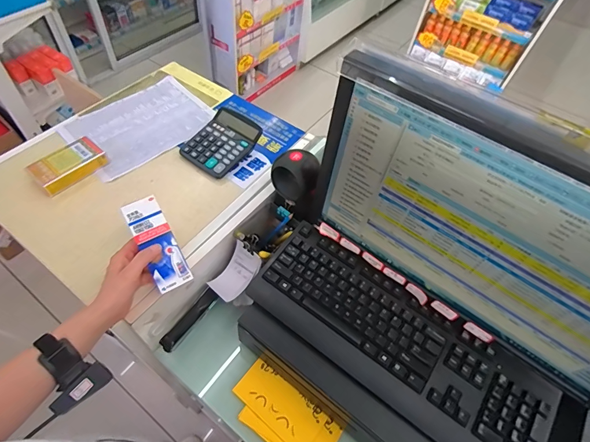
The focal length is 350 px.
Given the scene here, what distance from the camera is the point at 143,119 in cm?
74.6

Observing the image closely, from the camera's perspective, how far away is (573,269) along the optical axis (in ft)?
1.196

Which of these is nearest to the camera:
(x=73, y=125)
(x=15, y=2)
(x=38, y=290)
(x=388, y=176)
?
(x=388, y=176)

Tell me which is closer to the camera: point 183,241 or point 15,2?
point 183,241

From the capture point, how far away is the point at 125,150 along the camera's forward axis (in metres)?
0.686

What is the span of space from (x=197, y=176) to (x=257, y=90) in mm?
1786

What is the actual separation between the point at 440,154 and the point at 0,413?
56.1 centimetres

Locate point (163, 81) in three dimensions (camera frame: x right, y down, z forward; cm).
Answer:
(-31.9, -33.8, 82.1)

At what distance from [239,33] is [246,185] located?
1523 millimetres

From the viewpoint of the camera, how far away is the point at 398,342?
521 millimetres

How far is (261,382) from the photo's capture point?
1.941 feet

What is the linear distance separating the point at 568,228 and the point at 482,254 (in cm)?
9.6

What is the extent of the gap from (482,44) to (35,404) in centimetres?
251.1

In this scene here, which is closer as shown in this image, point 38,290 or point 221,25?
point 38,290

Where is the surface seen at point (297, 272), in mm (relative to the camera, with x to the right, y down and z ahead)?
(3, 85, 569)

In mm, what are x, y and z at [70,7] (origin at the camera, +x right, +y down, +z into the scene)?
(-1439, -1367, 2140)

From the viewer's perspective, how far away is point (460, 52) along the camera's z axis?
2156 mm

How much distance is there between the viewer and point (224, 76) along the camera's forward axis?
1998 millimetres

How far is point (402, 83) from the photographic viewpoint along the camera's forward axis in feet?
1.157

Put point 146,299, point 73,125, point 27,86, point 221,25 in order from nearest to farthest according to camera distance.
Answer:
point 146,299 → point 73,125 → point 27,86 → point 221,25

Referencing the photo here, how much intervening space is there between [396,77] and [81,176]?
582 mm

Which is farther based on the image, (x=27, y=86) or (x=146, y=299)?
(x=27, y=86)

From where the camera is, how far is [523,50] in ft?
6.487
